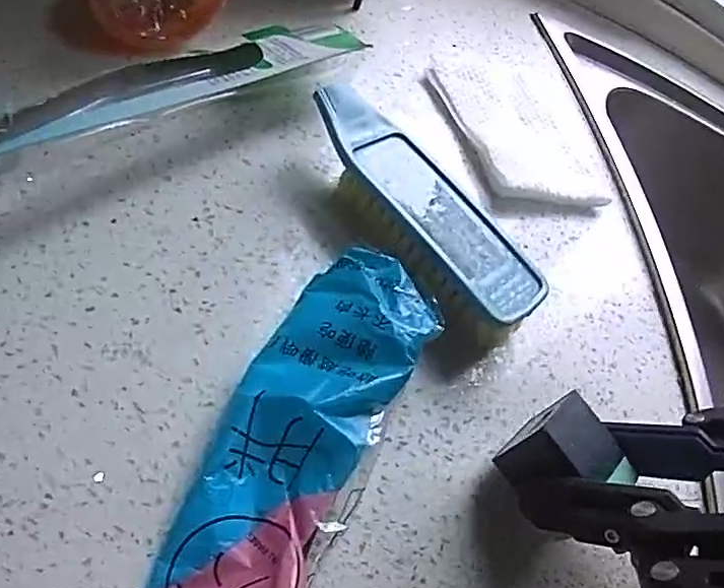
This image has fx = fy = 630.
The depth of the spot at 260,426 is 20.3cm.
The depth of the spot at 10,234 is 22.4cm.
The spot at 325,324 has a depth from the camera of 22.9cm.
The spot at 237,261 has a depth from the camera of 25.3cm.
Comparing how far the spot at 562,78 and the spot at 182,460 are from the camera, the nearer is the spot at 182,460.
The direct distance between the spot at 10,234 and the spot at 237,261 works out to 9.6cm.
